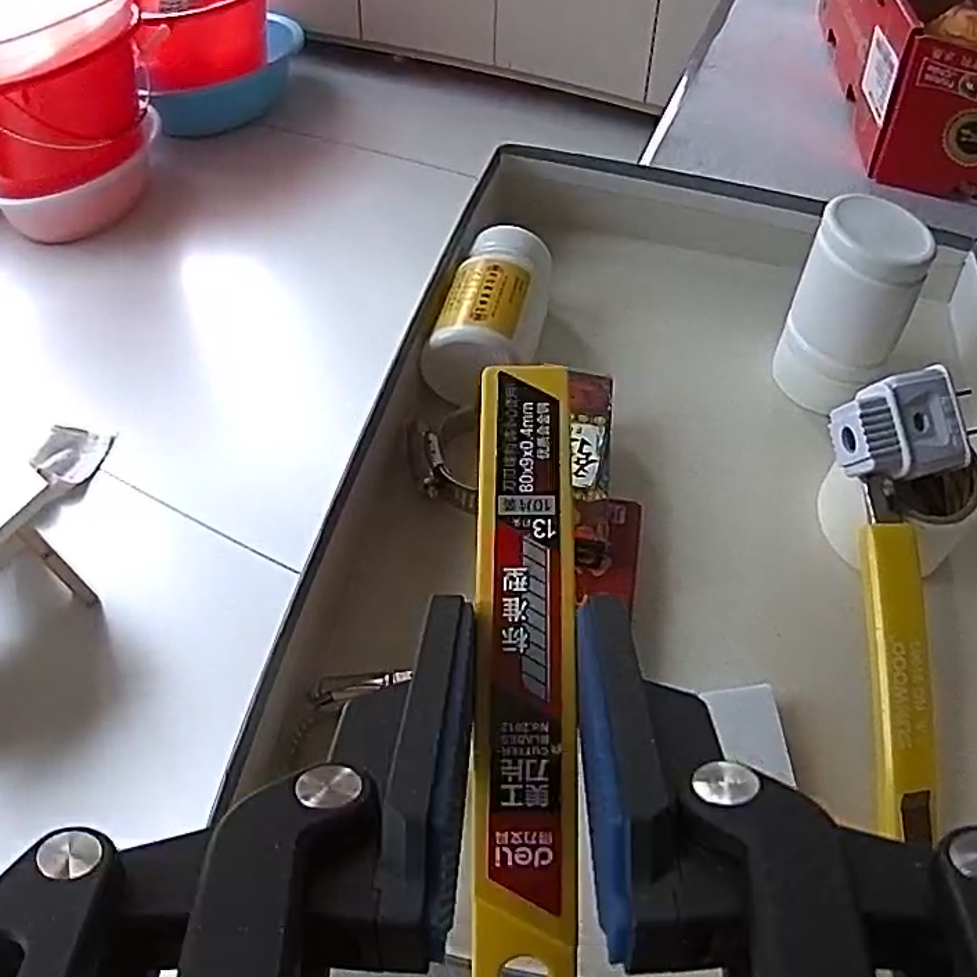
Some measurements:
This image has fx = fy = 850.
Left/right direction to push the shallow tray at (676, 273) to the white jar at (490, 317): left.
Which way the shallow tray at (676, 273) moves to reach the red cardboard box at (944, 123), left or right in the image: right.
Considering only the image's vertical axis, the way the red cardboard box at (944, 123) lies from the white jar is up.
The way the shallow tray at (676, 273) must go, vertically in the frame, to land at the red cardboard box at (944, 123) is up.
